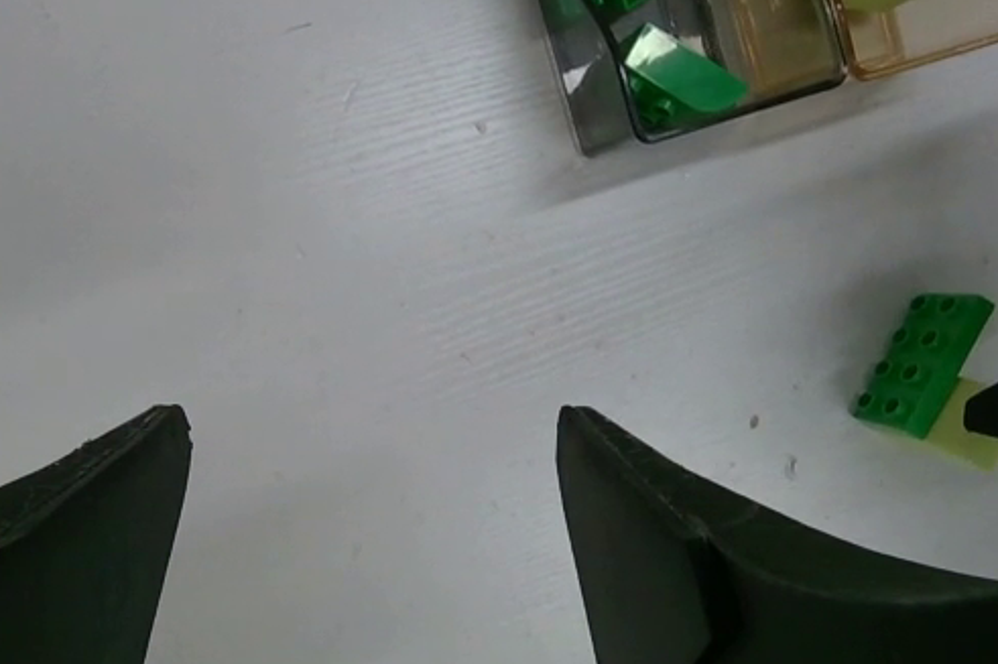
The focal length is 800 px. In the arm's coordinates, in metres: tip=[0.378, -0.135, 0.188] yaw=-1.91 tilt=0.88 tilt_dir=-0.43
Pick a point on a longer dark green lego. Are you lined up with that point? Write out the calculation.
Longer dark green lego: pixel (913, 380)
Where the gripper would land if lowered straight down: (339, 370)
Gap right in the image ≈ 0.233 m
Gap up in the image ≈ -0.006 m
Image right, in the arm's axes = (cos(yaw), sin(yaw)) = (cos(-1.91), sin(-1.91)) = (-0.333, -0.943)
Image up, in the arm's axes = (-sin(yaw), cos(yaw)) = (0.943, -0.333)
Move = gap right × image right + gap up × image up = 0.233 × (-0.333, -0.943) + (-0.006) × (0.943, -0.333) = (-0.083, -0.218) m
Goal = tip + move = (0.378, -0.135) + (-0.083, -0.218) = (0.295, -0.353) m
Length of the move = √((-0.083)² + (-0.218)²) = 0.233 m
Lined up (within 0.02 m)? 0.233 ≥ 0.02, so no
